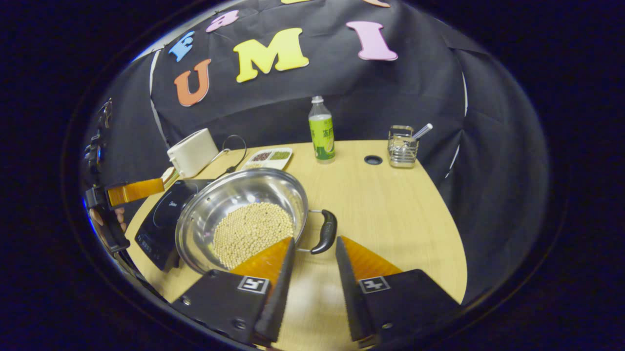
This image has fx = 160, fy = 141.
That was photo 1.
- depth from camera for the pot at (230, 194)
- About 33.1 cm from the camera.
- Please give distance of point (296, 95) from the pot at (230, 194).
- approx 55.7 cm
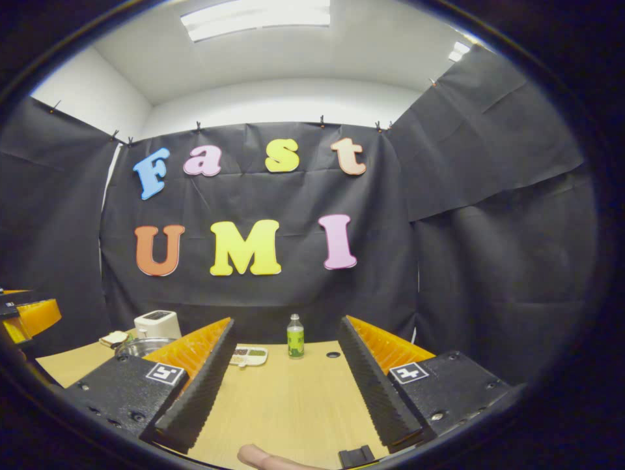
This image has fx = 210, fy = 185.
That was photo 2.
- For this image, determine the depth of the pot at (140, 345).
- About 36.6 cm from the camera.
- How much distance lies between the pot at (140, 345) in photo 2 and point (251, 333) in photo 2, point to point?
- The distance is about 62.6 cm.
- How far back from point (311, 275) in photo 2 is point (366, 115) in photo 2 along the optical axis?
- Approximately 57.3 cm.
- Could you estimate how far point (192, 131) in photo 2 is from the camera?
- Estimated at 111.9 cm.
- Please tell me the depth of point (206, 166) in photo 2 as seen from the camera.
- I'd say 106.5 cm.
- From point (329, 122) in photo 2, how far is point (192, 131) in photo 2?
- Roughly 98.1 cm.
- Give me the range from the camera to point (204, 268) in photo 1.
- Roughly 16.5 cm from the viewpoint.
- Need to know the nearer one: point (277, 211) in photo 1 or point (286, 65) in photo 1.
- Point (277, 211) in photo 1, it seems.
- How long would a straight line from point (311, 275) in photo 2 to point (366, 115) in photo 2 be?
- They're about 166.7 cm apart.
